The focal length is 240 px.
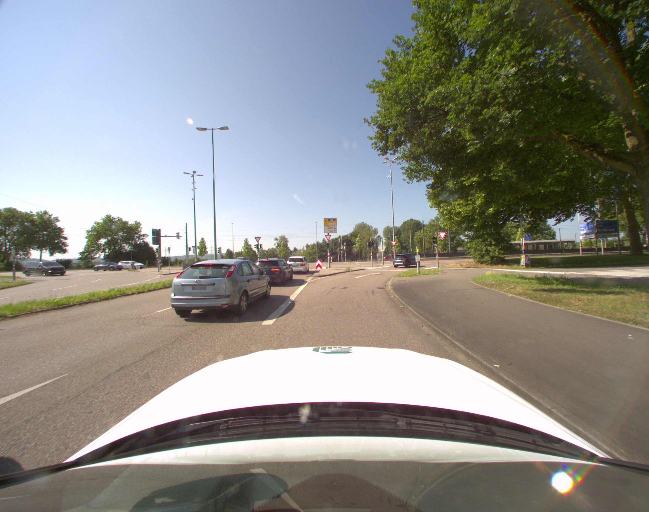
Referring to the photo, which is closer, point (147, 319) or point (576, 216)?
point (147, 319)

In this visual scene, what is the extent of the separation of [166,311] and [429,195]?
12037 mm

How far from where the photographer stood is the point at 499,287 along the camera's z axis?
8.46 meters

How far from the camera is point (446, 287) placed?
9.34 m

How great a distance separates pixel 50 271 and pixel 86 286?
2163cm

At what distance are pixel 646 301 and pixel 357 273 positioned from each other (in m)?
15.6

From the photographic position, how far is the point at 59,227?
67.7 meters

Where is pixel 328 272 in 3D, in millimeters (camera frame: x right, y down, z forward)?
(-45, 1527, 21206)

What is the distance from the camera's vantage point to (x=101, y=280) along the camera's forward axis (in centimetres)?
2414

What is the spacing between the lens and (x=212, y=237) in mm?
19379

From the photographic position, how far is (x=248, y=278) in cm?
692

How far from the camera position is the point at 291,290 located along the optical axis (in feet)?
36.6

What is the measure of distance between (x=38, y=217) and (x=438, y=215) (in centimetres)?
9984

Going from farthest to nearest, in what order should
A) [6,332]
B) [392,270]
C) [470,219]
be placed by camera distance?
[470,219]
[392,270]
[6,332]

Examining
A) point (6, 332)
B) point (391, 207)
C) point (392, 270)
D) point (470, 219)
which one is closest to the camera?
point (6, 332)

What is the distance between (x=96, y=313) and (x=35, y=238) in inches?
3753

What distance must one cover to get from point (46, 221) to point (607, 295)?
104 metres

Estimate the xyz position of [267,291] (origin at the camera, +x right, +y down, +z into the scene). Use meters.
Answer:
(-2.26, 1.33, 8.84)

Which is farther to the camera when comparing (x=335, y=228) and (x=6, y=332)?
(x=335, y=228)

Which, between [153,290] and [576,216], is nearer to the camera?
[153,290]

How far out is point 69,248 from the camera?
7155 centimetres

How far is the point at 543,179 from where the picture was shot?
9563 mm

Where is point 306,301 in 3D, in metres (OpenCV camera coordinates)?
(-0.77, 1.59, 8.28)
